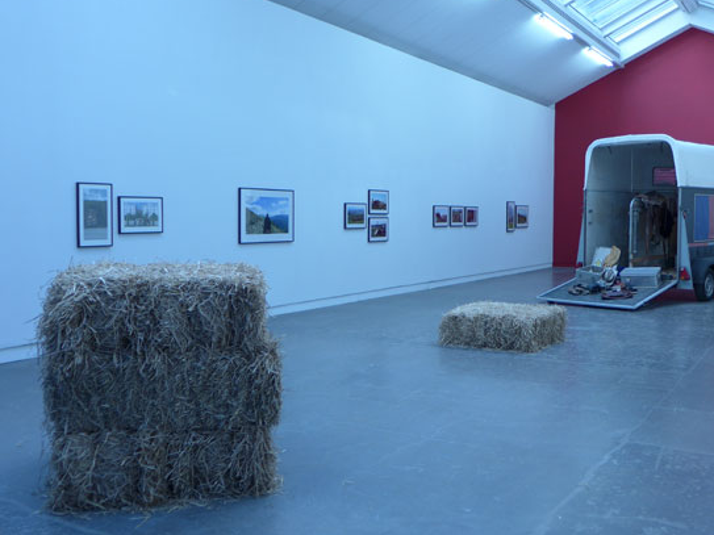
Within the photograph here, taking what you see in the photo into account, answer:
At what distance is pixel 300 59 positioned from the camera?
461 inches

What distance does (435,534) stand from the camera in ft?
11.7

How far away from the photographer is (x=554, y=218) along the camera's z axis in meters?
21.9

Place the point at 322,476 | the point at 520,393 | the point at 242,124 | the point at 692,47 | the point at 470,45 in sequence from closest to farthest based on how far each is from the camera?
the point at 322,476
the point at 520,393
the point at 242,124
the point at 470,45
the point at 692,47

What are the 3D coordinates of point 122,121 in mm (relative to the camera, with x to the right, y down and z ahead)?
(-2854, -1781, 8910)

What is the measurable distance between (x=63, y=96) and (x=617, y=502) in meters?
7.15

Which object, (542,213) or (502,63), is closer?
(502,63)

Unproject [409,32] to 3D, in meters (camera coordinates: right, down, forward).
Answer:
(1.02, -4.54, 13.92)

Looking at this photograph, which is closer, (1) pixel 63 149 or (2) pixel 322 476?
(2) pixel 322 476

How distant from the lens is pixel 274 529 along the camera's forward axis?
12.1 feet

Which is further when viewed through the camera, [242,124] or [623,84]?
[623,84]

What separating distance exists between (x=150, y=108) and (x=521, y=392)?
5.87 metres

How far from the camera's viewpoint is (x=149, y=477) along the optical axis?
13.0ft

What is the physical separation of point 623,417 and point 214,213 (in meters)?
6.47

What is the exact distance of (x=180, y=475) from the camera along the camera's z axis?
404cm

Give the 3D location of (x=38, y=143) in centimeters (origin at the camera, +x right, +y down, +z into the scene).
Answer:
(-347, -135, 800)

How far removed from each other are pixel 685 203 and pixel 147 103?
9084mm

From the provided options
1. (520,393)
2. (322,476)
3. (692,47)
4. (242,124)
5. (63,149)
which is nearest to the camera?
(322,476)

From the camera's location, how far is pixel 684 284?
12.6 metres

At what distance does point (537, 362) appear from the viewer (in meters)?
7.75

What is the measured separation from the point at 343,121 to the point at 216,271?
29.1 feet

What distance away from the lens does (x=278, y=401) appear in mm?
4105

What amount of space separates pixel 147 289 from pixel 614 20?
16937mm
